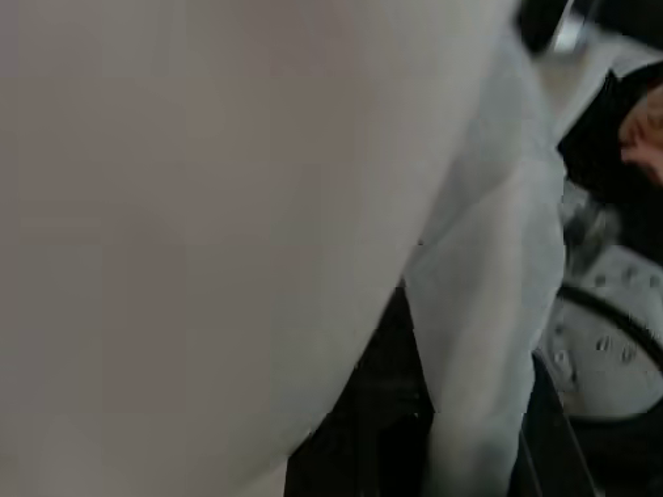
the surface at column 440, row 332 camera distance (centimeters) = 6.0
depth to the surface at column 489, row 268 (centimeters) = 6.0
the surface at column 427, row 257 camera distance (centimeters) = 6.7
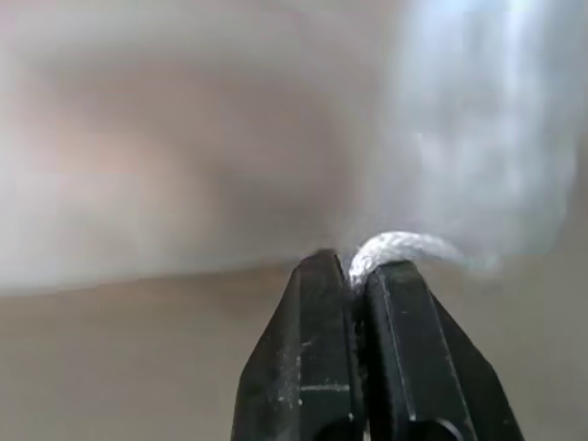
the surface at column 417, row 333 camera distance (centimeters) = 6.5
depth to the surface at column 318, row 312 (centimeters) = 7.0
the surface at column 255, row 363 camera distance (centimeters) = 6.7
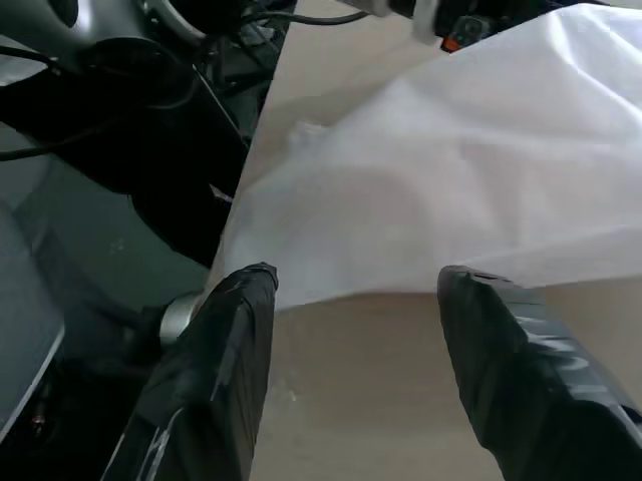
the surface at column 531, row 324 camera distance (centimeters) = 6.4
depth to the surface at column 458, row 21 (centimeters) = 20.5
the surface at column 212, row 297 camera distance (centimeters) = 8.0
